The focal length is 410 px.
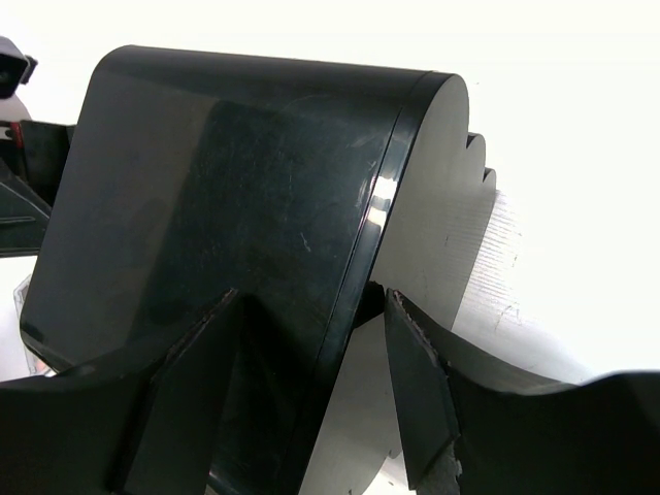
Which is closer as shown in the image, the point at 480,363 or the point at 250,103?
the point at 480,363

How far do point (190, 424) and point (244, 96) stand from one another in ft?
0.38

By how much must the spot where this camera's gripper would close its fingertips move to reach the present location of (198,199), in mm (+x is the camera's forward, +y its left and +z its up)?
(9, 46, 38)

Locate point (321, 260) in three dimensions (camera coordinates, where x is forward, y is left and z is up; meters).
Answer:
(0.130, 0.003, -0.002)

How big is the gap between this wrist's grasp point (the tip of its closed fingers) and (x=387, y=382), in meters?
0.06

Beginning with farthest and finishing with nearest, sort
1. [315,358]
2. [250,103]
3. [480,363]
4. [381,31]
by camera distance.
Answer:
[381,31], [250,103], [315,358], [480,363]

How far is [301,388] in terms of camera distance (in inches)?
5.07

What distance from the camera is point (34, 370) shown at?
522mm

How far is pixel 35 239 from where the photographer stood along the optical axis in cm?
27.4

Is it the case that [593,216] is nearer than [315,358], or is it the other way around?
[315,358]

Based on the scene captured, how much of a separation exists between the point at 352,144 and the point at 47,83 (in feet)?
2.14

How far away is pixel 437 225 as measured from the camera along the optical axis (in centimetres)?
16.8

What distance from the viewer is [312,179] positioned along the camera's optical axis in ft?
0.44

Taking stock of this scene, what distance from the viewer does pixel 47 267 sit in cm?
20.7

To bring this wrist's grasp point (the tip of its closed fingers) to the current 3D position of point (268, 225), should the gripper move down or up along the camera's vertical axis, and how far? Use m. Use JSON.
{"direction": "up", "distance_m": 0.026}

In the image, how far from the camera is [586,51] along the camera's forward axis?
269 millimetres

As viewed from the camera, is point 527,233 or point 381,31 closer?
point 527,233

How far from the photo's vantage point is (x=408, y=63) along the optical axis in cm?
32.7

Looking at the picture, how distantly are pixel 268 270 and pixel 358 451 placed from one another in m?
0.09

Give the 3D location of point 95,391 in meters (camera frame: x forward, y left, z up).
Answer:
(0.058, 0.034, -0.020)

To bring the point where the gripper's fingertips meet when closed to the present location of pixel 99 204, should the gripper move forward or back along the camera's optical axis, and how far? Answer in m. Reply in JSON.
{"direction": "forward", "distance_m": 0.042}

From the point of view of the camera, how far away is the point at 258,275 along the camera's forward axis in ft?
0.46

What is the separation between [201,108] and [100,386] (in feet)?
0.43

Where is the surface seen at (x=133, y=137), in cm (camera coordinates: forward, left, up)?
(18.4, 9.0, 5.3)

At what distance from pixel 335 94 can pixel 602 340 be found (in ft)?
0.75

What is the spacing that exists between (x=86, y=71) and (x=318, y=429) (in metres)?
0.61

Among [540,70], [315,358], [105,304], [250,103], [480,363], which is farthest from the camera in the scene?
[540,70]
